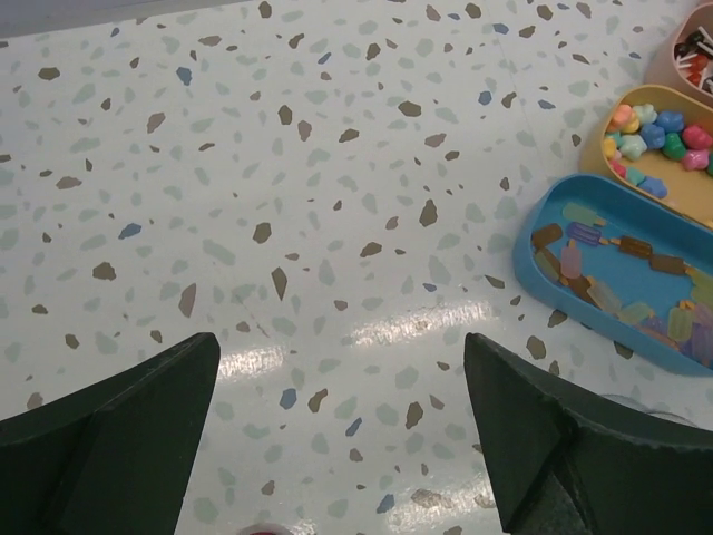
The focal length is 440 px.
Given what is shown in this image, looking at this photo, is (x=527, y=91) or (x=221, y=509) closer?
(x=221, y=509)

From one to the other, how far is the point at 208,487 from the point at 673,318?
0.38 metres

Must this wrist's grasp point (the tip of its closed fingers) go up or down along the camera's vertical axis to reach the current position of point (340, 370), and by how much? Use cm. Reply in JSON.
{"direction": "down", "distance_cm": 5.2}

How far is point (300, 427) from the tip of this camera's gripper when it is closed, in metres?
0.20

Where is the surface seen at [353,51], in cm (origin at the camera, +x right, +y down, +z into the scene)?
(-0.9, -20.7, 40.9)

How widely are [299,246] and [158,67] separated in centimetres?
22.2

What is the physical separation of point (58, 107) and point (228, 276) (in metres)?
0.23

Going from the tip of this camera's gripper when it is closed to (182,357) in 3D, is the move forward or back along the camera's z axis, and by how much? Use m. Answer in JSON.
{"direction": "back", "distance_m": 0.029}

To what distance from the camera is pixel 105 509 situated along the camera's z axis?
0.270 feet

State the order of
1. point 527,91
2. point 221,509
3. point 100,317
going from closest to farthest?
point 221,509 < point 100,317 < point 527,91

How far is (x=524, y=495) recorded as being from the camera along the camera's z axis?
0.10 metres

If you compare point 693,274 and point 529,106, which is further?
point 529,106

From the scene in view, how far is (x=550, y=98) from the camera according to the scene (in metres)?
0.40

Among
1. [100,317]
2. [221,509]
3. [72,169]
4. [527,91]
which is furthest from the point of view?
[527,91]

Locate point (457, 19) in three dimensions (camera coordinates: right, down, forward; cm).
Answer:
(9.2, -24.6, 42.1)

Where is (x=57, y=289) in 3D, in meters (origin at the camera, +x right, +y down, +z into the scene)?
(-0.247, 0.015, 0.346)

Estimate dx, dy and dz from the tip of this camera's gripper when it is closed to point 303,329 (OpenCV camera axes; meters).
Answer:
(-0.039, 0.021, 0.194)

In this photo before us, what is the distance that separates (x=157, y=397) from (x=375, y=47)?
1.301ft

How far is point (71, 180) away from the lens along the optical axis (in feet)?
1.21

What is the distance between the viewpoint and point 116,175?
372 millimetres

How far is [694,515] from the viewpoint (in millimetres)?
52

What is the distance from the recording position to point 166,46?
40.6 cm

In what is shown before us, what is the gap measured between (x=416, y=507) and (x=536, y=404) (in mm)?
267

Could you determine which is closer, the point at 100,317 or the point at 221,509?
the point at 221,509

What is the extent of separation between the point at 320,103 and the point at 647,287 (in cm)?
32.1

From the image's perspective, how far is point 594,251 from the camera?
0.36 meters

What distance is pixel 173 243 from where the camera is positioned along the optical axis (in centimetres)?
35.8
